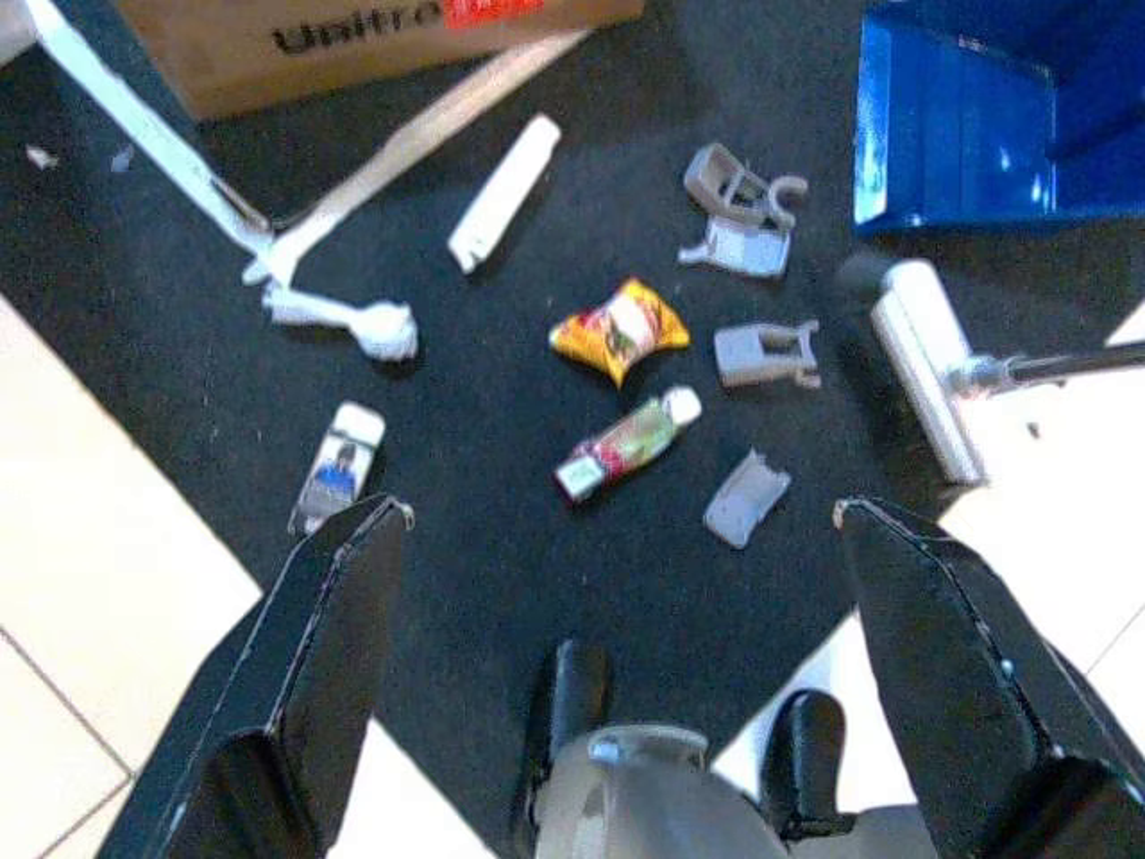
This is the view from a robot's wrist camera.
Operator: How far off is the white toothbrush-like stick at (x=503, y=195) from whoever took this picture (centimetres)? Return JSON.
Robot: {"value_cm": 68.7}
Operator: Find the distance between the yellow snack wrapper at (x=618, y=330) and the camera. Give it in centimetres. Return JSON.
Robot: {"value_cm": 67.2}
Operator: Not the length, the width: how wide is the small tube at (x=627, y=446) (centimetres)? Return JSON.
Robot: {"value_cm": 4.9}
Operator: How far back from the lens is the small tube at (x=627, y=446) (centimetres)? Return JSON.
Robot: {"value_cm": 68.3}
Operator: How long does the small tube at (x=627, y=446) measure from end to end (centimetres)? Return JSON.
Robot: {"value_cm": 15.9}
